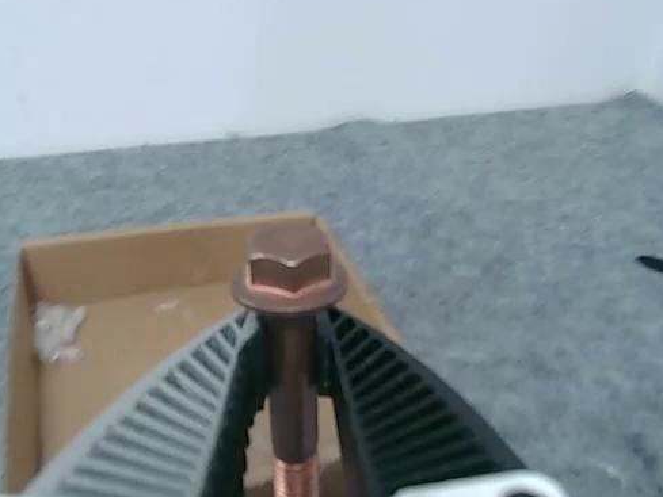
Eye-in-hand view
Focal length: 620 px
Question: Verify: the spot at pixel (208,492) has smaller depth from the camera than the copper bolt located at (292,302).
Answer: yes

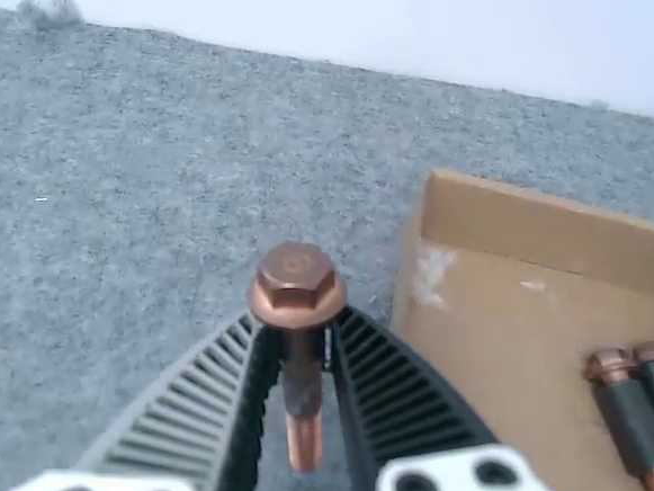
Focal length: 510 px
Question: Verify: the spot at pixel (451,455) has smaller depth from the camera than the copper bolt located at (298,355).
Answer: yes

